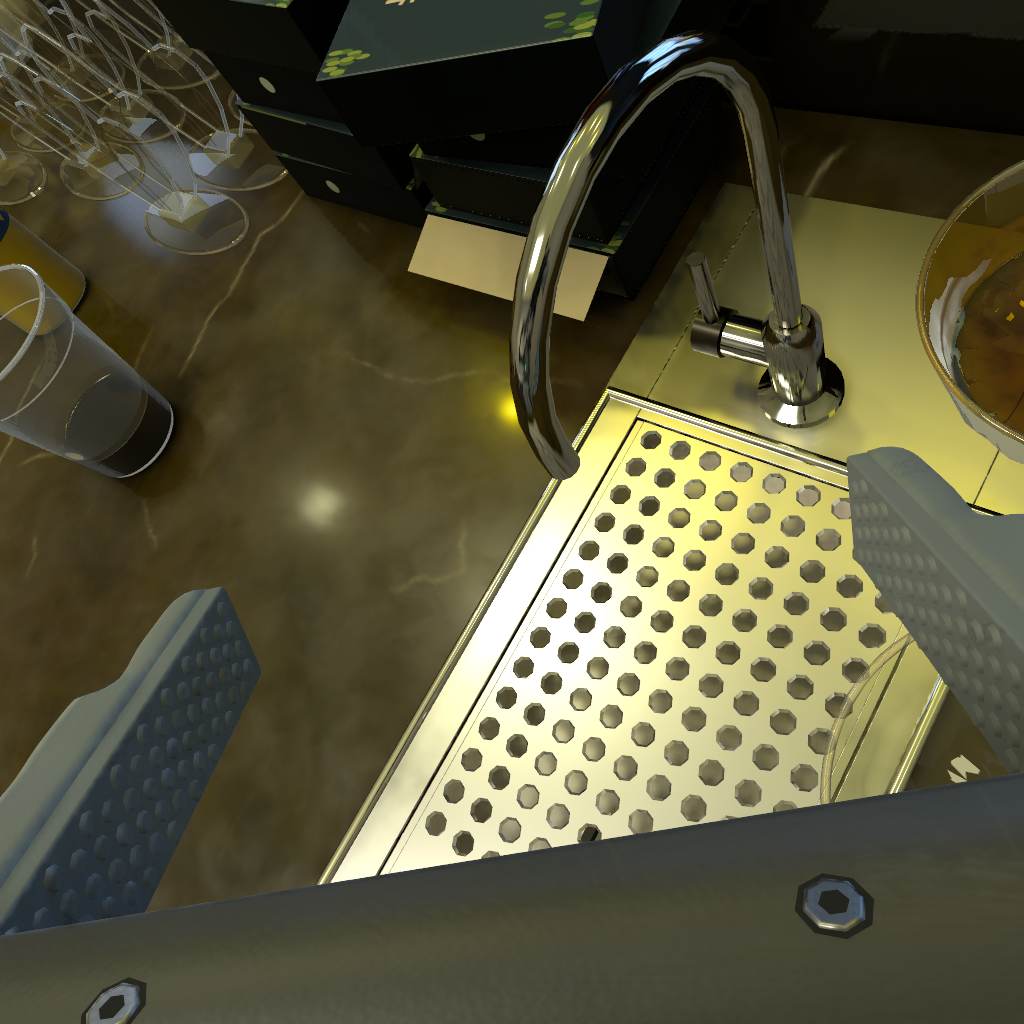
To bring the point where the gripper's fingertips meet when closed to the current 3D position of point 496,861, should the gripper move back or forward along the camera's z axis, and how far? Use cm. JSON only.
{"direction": "back", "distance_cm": 8.8}

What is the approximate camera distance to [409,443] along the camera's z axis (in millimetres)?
469

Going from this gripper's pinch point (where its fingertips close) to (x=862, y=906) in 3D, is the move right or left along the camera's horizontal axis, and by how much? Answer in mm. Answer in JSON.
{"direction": "right", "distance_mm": 18}

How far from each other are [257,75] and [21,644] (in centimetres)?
36.6

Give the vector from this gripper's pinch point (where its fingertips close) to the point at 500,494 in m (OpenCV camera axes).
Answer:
(-0.010, -0.019, 0.281)

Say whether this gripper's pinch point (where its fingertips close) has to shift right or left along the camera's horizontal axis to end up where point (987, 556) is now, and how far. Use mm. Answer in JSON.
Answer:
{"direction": "right", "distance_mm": 55}

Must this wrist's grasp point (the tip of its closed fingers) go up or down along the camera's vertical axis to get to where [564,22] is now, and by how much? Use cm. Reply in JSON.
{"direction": "up", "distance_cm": 19.5}

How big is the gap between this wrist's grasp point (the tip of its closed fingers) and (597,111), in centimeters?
11.3

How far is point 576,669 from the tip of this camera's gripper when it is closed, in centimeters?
23.7

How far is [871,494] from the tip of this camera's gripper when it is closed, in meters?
0.057

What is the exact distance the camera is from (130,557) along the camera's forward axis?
51.5cm

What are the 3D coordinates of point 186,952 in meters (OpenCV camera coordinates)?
(-0.024, 0.033, 0.063)

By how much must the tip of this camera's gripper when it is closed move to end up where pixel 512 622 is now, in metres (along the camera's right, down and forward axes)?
(-0.004, 0.042, 0.248)

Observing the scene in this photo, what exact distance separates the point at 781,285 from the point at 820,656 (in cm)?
16.5

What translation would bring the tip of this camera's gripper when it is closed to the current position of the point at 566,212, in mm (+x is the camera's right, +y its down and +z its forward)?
(9, -80, 45)

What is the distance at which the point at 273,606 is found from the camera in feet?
1.506

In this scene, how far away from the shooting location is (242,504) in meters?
0.498

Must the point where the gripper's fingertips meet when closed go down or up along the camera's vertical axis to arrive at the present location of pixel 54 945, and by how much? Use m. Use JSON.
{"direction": "down", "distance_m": 0.024}

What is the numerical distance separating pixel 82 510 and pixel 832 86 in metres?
0.507

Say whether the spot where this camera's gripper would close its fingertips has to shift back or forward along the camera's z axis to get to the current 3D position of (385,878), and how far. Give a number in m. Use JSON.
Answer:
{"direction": "back", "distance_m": 0.087}
